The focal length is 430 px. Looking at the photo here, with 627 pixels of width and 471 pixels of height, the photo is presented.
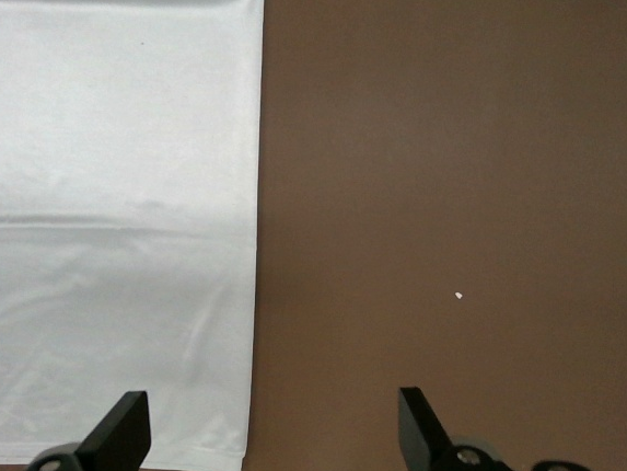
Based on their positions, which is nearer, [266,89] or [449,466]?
[449,466]

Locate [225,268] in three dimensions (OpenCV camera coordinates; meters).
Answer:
(-0.124, 0.047, 0.594)

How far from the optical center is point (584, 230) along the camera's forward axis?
1.955 feet

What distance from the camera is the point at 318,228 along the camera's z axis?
0.589m

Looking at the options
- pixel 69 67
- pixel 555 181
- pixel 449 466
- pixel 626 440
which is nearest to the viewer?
pixel 449 466

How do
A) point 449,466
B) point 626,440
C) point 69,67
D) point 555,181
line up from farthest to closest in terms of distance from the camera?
point 626,440, point 555,181, point 69,67, point 449,466

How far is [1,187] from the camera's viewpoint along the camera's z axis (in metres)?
0.571

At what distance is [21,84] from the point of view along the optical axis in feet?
1.809

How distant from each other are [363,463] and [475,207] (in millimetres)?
419

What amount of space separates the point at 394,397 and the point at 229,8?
0.586 meters

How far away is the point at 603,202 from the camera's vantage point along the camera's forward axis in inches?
23.24

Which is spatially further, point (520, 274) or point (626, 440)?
point (626, 440)

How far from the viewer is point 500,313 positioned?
0.611 m

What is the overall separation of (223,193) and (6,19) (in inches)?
14.04

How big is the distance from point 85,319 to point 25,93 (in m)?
0.319

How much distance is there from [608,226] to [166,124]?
0.625 meters

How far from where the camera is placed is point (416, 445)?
0.419 ft

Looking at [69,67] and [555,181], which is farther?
[555,181]

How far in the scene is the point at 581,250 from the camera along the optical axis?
0.600m

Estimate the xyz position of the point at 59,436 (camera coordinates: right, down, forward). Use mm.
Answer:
(-387, 306, 627)

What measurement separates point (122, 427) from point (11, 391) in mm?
654

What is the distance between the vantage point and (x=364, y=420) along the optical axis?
63.3cm

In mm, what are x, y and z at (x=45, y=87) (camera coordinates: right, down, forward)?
(-357, -198, 553)
